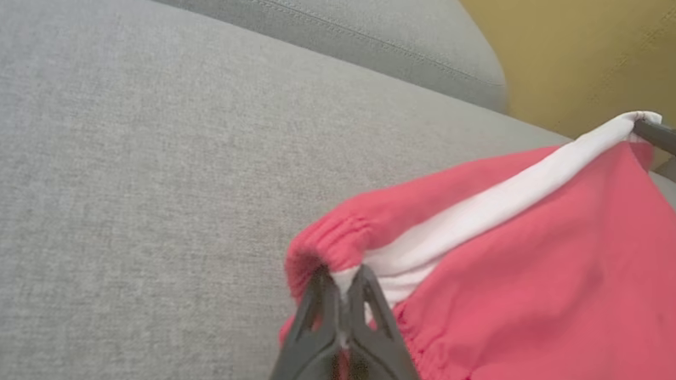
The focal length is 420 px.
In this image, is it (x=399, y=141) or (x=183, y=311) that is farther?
(x=399, y=141)

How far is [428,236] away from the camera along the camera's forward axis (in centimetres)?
13.2

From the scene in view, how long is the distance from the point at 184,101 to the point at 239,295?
0.108m

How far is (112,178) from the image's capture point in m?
0.156

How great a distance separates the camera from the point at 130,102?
0.622ft

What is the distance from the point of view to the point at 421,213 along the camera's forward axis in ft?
0.428

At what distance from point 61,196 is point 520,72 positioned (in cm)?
68.8

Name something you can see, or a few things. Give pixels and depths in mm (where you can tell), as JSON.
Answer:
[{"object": "yellow cushion", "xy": [605, 2], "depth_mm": 580}, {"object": "red shorts", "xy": [562, 326]}]

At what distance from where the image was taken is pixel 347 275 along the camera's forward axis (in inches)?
3.78

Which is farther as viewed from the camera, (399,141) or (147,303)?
(399,141)

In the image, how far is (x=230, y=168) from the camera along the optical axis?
0.184 m

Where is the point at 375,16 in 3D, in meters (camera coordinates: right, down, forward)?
(0.045, -0.204, 0.519)

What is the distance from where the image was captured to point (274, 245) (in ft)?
0.537

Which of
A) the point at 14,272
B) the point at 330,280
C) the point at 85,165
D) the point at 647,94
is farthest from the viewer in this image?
the point at 647,94

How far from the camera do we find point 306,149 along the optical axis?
218 mm

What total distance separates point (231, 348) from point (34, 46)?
0.167 m

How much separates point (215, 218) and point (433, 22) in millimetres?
506

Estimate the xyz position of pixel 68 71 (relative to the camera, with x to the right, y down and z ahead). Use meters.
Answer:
(-0.119, -0.052, 0.189)
